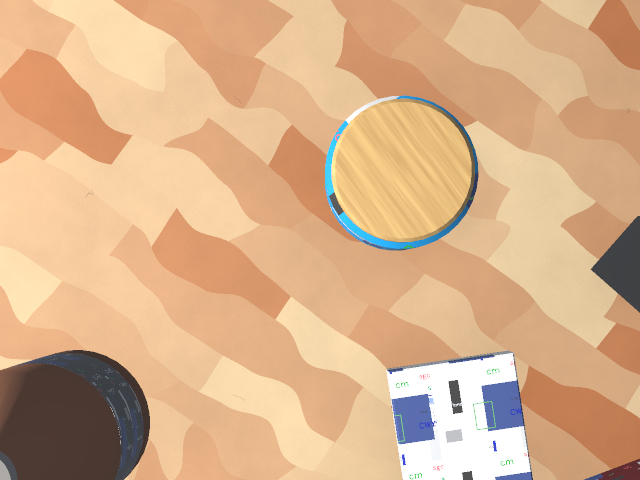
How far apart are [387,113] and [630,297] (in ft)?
0.63

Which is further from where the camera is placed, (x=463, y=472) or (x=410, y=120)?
(x=463, y=472)

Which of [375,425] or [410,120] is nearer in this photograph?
[410,120]

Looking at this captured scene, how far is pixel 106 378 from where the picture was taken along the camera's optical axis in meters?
0.96

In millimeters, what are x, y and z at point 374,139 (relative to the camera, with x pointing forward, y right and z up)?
(956, 30, 54)

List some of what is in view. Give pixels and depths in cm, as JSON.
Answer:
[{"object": "jar", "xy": [400, 173], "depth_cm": 95.6}]

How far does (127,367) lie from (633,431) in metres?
0.31

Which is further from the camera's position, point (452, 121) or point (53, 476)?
point (452, 121)

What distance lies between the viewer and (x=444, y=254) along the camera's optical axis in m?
1.06

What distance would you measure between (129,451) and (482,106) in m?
0.30

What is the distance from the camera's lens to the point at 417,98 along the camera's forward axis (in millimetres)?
976

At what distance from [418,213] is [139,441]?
0.681 ft

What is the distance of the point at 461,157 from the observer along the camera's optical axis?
95.6 cm

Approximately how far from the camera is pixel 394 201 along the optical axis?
956 mm

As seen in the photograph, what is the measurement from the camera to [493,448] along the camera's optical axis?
1.03 metres

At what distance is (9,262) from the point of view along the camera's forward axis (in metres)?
1.06

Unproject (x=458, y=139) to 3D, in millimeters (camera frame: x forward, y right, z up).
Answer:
(956, 75, 54)

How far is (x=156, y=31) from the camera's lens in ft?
3.50
